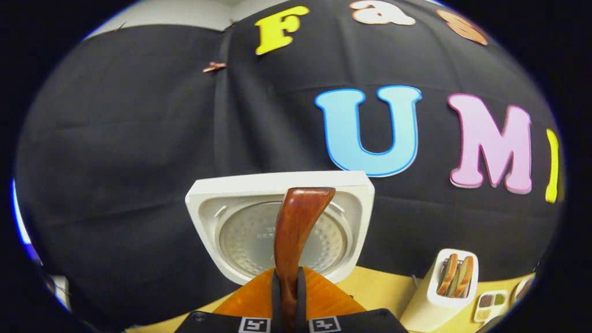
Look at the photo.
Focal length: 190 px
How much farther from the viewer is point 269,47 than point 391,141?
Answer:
Approx. 0.101 m.
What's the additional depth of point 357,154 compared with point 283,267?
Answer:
Approx. 0.429 m.
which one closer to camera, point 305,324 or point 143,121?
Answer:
Point 305,324.
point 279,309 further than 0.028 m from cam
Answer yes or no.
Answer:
Yes.
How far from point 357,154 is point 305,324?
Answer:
Approx. 0.525 m.
